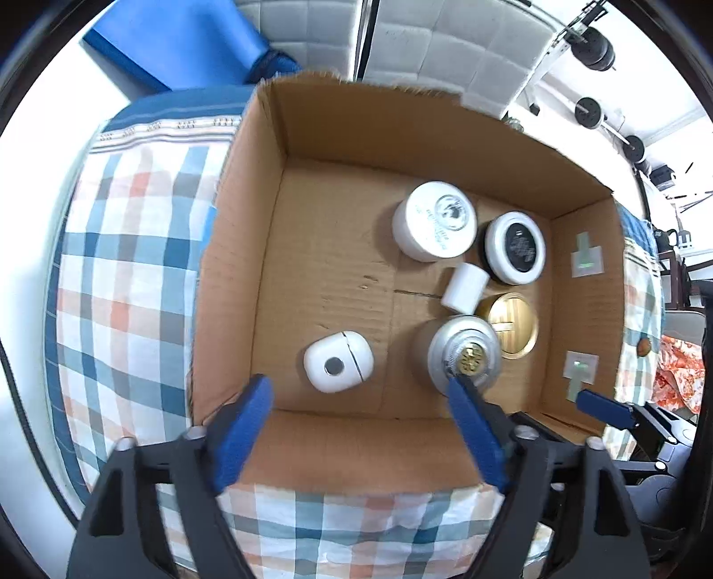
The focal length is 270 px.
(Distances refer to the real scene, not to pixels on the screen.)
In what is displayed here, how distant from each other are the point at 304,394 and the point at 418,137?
23.5 cm

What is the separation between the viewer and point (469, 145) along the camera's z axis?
0.600 ft

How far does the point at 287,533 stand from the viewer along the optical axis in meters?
0.218

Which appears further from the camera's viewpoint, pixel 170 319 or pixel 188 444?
pixel 170 319

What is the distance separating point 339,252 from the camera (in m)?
0.235

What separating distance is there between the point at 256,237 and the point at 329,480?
0.174m

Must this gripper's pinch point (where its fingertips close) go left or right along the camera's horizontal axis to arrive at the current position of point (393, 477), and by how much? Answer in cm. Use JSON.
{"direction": "right", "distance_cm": 2.2}

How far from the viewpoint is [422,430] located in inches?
8.42

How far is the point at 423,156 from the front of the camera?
0.211 m

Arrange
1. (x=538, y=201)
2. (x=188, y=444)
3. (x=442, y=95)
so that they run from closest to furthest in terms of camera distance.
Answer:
(x=188, y=444) → (x=442, y=95) → (x=538, y=201)

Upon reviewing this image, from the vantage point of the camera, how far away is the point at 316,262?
23.2cm

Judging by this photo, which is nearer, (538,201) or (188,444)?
(188,444)

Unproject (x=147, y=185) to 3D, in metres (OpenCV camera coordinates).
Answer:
(-0.229, -0.129, 0.213)

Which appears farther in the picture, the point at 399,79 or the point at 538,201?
the point at 399,79

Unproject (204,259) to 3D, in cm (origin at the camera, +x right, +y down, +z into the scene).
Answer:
(-7.7, -2.2, 12.1)

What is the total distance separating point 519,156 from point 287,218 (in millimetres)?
212

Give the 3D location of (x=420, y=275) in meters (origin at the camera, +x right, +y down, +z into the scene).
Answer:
(0.057, -0.026, 0.244)

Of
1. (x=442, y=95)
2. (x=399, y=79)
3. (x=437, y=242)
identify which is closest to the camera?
(x=442, y=95)

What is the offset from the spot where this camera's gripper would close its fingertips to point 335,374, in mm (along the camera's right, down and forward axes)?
(-17, 21, 77)

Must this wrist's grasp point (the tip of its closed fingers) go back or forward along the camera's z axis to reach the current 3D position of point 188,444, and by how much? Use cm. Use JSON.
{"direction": "back", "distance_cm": 6.8}

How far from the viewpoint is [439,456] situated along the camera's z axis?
0.553 feet

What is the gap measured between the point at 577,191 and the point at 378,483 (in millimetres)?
308

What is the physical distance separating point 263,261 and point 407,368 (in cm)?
15.8

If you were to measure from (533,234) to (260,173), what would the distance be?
0.255m

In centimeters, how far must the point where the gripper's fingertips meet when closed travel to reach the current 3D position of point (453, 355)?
9.4

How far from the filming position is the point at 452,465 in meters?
0.156

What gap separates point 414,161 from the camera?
221mm
